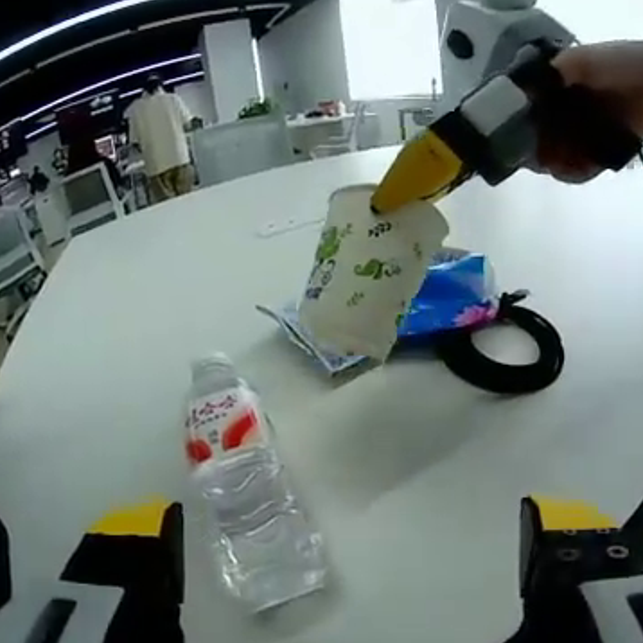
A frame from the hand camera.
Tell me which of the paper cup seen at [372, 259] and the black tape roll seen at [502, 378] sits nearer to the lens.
paper cup
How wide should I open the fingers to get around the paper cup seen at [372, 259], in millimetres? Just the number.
57
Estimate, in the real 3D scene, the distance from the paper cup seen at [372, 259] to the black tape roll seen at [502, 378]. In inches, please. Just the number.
5.5
